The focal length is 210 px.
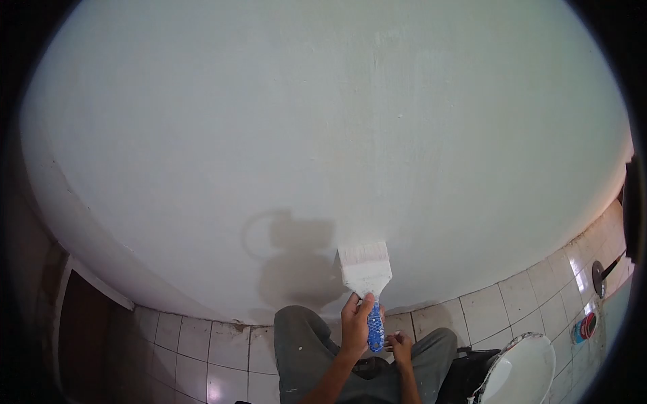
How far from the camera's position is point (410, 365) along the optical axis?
1.254 ft

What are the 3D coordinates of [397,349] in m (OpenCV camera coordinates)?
(0.205, 0.401, 0.436)

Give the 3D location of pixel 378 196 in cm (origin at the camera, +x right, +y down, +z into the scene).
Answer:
(9.1, -0.9, 33.6)

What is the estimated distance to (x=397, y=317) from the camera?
3.004ft

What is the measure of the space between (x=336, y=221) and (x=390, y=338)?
42.6 centimetres

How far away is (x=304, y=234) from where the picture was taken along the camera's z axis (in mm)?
402

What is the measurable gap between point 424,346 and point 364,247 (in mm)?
398

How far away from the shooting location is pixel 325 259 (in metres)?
0.481

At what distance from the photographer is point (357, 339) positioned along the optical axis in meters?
0.289

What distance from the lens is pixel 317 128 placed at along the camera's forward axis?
9.65 inches

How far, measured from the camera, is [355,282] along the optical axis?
14.45 inches

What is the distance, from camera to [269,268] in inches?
20.17

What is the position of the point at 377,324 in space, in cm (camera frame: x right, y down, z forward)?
(9.5, 21.4, 31.0)

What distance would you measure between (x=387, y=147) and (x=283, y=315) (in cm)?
56.1

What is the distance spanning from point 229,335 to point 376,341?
1139mm

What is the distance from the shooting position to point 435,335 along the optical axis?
48.0cm

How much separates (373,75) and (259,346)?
1.264 m
